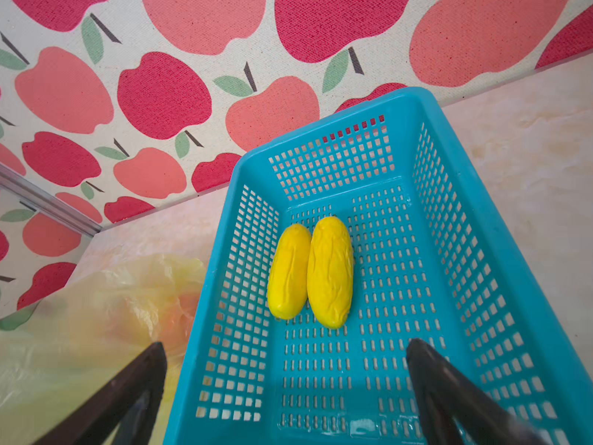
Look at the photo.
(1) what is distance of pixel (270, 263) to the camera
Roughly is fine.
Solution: 35 centimetres
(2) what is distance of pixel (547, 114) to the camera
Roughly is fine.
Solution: 33 centimetres
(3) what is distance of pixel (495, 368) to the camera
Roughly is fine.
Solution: 21 centimetres
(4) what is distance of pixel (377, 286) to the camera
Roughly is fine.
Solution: 30 centimetres
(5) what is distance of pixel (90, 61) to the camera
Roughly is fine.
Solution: 40 centimetres
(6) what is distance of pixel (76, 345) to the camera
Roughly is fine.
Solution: 23 centimetres
